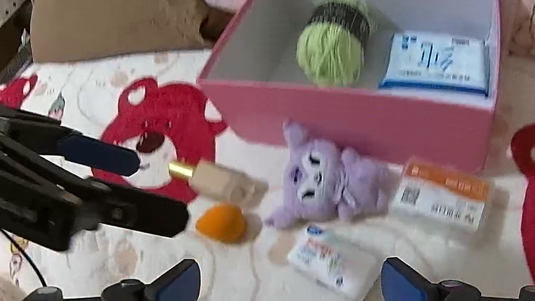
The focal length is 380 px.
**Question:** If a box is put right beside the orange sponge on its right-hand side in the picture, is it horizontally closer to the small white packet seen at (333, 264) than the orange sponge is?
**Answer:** yes

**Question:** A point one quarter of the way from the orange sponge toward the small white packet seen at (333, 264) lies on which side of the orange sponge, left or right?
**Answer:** right

